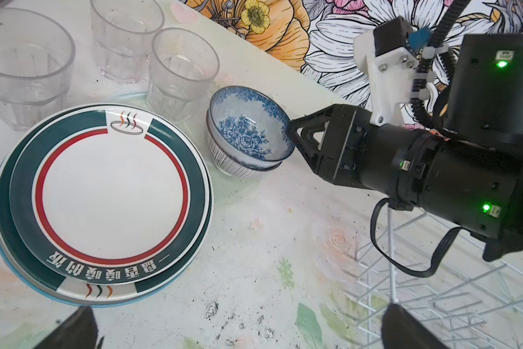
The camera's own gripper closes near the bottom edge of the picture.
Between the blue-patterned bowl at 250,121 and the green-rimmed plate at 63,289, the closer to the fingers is the green-rimmed plate.
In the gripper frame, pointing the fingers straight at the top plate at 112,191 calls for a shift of 0.129m to the left and 0.075m down.
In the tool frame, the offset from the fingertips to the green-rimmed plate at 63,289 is 0.139m to the left, 0.103m down and 0.104m forward.
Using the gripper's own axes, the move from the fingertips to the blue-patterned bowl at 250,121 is 0.017m to the right, 0.051m down and 0.322m forward.
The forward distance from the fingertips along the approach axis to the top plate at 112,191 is 0.192m.
